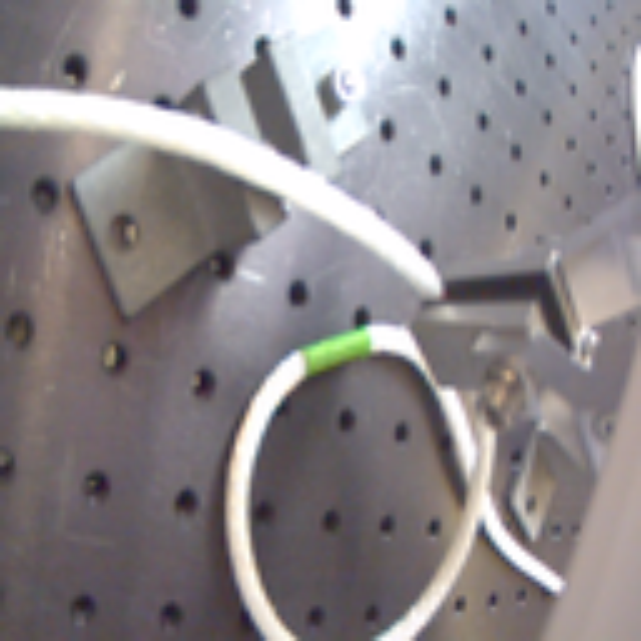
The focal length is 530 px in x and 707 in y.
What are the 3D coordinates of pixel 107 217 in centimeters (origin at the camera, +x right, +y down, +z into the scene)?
(-5.1, -1.9, 11.6)

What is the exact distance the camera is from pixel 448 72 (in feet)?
0.616

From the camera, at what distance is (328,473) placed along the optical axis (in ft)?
0.525

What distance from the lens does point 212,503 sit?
0.451 ft

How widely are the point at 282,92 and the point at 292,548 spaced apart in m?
0.098

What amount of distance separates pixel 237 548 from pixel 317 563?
34mm

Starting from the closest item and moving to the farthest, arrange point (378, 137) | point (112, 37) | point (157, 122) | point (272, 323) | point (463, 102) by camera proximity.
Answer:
1. point (157, 122)
2. point (112, 37)
3. point (272, 323)
4. point (378, 137)
5. point (463, 102)

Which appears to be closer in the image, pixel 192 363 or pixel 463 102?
pixel 192 363

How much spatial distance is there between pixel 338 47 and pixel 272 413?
8.6cm

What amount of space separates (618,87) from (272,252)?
0.262m

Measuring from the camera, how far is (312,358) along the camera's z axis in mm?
147

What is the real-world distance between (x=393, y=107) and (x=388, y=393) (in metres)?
0.072

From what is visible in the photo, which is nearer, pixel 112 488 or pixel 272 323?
pixel 112 488

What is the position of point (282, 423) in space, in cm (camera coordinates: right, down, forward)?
(-1.2, 2.1, 15.0)

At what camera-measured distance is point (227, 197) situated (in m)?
0.118

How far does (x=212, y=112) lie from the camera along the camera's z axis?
106 millimetres

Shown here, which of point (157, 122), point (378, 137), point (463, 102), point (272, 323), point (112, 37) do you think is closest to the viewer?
point (157, 122)

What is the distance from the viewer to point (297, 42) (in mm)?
147

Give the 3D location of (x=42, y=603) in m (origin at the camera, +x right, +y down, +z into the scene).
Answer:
(-0.069, 0.051, 0.110)

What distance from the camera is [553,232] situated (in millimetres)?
234

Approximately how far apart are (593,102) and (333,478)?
223 mm

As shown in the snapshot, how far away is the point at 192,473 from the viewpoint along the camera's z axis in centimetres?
13.4
